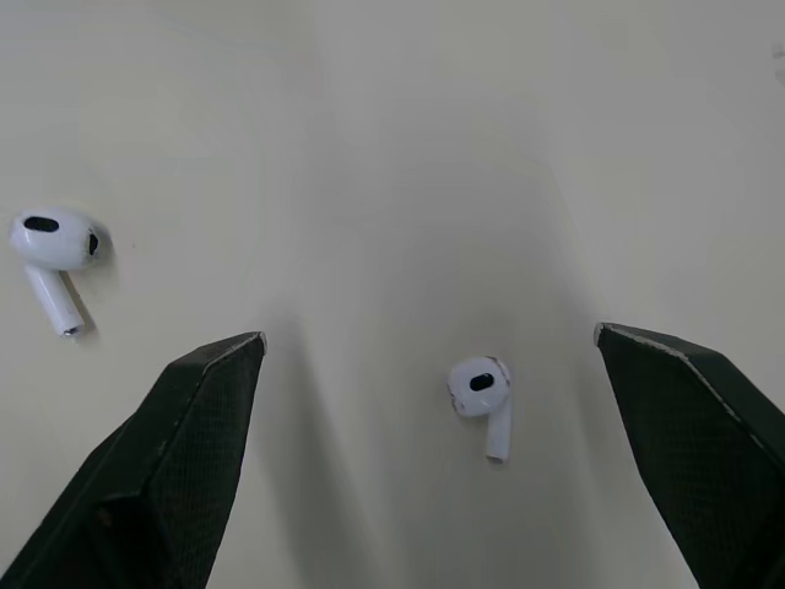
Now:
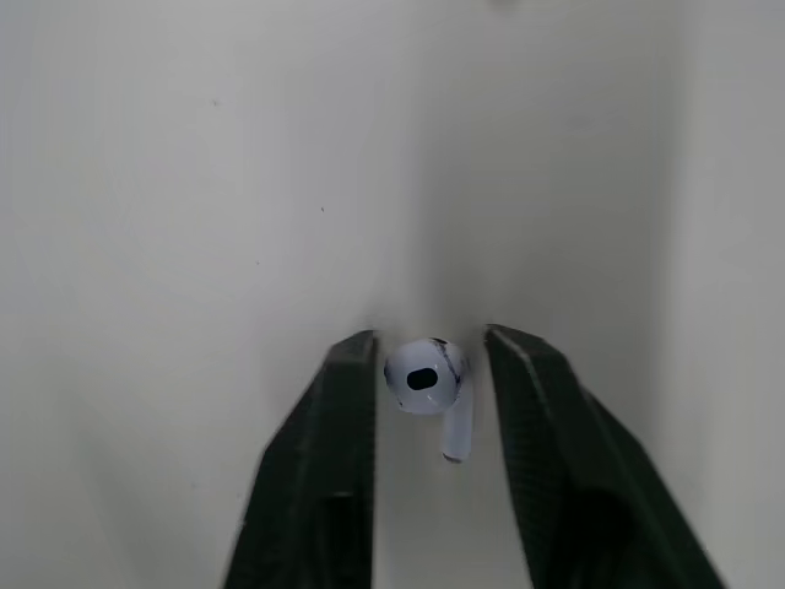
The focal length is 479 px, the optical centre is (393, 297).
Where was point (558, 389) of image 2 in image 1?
on the gripper
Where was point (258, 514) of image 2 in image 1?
on the gripper
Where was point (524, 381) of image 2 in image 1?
on the gripper
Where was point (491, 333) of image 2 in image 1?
on the gripper
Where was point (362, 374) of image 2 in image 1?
on the gripper
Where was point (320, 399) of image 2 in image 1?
on the gripper
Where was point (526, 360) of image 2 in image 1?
on the gripper
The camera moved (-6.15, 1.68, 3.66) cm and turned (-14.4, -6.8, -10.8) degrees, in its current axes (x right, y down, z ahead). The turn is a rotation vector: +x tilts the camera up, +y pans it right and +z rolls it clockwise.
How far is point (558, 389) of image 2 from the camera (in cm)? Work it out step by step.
Same point in image 1: it moves with the camera, so can't triangulate
Depth by eye ≈ 7.0 cm
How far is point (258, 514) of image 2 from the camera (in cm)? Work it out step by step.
Same point in image 1: it moves with the camera, so can't triangulate
Depth by eye ≈ 6.2 cm
